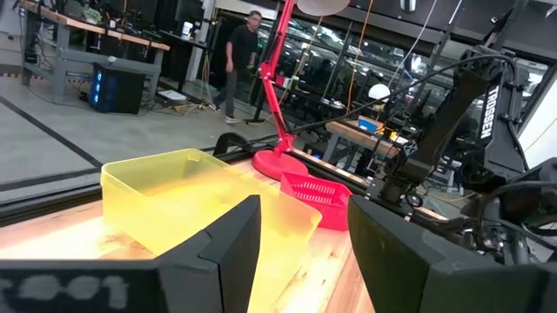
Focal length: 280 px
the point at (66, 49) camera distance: 251.5 cm
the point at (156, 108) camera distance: 353.5 cm
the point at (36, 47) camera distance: 275.1 cm
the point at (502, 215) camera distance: 36.6 cm
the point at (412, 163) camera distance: 65.1 cm
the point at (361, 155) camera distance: 230.2 cm
